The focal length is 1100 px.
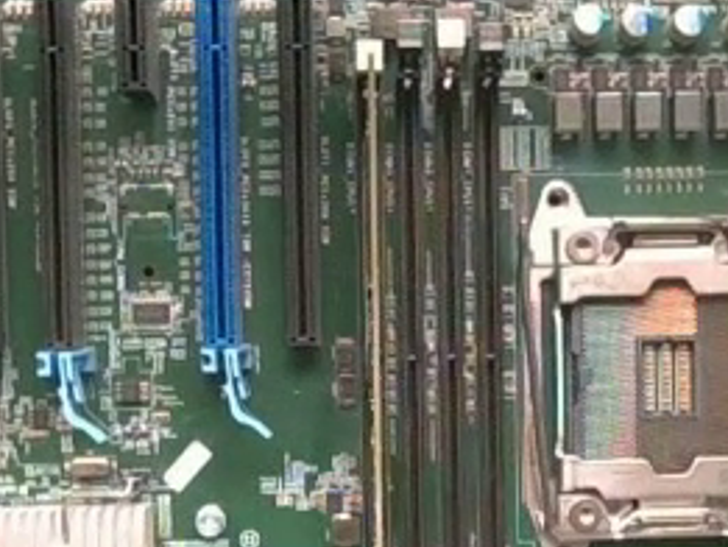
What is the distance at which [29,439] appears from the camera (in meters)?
0.286

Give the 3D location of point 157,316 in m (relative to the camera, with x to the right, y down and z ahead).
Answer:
(-0.053, 0.012, 0.286)

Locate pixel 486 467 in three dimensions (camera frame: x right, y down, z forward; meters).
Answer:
(0.032, 0.051, 0.283)

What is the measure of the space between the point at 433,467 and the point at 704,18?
0.137 metres

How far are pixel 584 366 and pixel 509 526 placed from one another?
0.046 m

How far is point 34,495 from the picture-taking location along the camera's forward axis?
28.6cm

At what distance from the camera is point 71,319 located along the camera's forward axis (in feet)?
0.921

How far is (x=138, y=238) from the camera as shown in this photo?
0.946ft

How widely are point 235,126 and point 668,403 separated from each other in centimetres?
13.3

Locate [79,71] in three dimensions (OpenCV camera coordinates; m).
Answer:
(-0.073, -0.052, 0.290)

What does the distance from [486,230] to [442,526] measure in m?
0.078

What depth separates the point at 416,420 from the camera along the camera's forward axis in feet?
0.928

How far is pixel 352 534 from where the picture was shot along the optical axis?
0.925 feet

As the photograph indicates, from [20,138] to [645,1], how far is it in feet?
0.546

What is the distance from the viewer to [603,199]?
28.8 centimetres

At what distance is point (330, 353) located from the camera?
0.287m

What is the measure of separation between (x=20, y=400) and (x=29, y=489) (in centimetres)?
2.3

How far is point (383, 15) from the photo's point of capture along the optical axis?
28.3 centimetres
